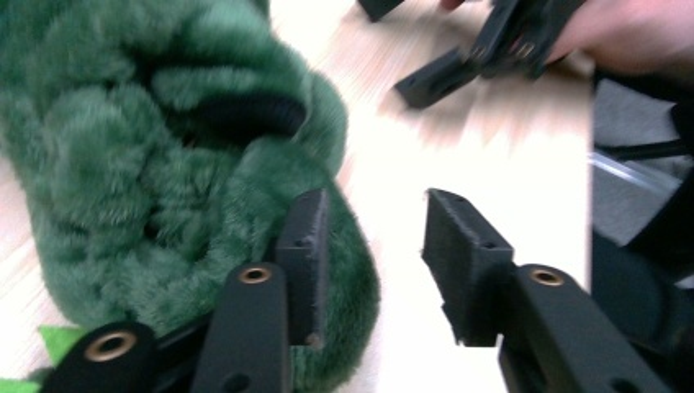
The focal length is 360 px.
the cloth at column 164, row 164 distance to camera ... 0.125 m
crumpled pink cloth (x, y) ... not in this picture
